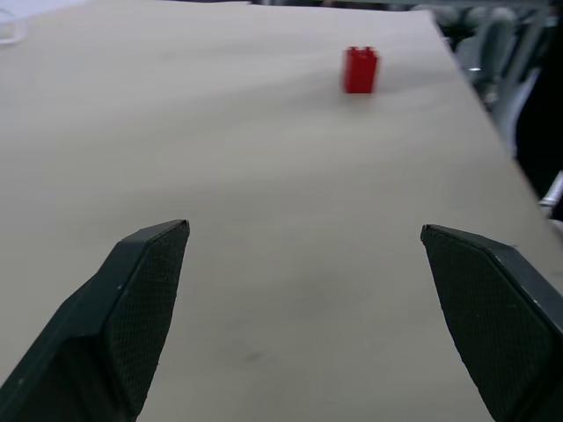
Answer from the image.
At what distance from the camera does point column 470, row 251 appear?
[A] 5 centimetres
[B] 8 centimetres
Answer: B
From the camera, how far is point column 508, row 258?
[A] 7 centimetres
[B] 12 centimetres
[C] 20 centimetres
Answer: A
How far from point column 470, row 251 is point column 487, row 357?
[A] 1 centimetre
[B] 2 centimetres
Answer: B
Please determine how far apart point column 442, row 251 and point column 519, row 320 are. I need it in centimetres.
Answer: 3 centimetres
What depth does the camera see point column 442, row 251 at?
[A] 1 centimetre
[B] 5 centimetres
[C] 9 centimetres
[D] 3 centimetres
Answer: C
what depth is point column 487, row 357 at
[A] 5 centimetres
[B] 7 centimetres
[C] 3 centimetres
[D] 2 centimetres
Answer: B
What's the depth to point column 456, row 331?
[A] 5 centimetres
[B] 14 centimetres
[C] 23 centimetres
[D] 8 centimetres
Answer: D
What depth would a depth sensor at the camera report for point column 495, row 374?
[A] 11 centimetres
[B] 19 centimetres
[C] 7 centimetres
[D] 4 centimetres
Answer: C
